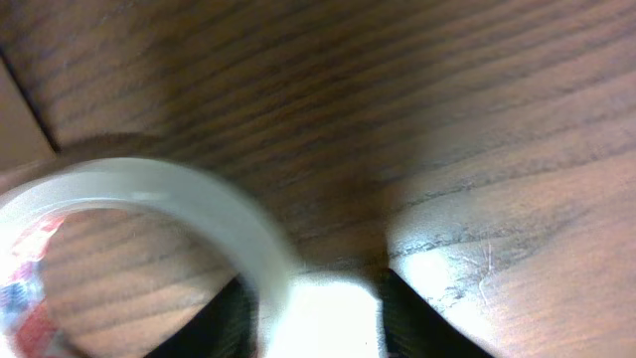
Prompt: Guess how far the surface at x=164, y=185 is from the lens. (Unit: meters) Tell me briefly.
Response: From where the picture was taken, the surface at x=164, y=185 is about 0.088 m away.

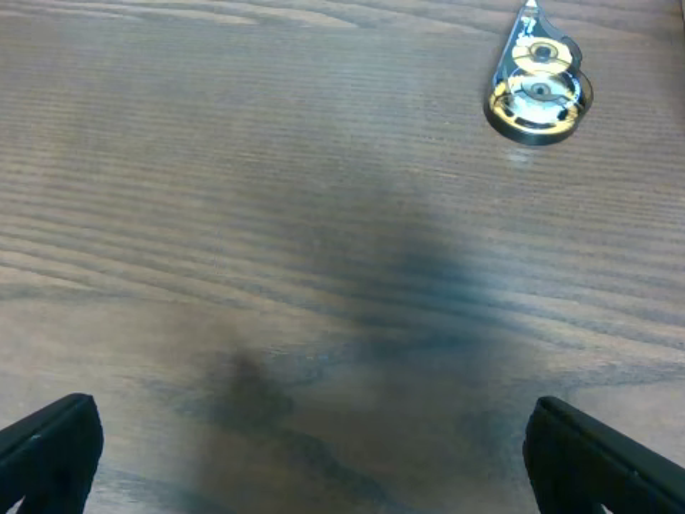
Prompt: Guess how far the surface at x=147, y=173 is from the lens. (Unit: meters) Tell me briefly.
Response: From where the picture was taken, the surface at x=147, y=173 is about 0.226 m away.

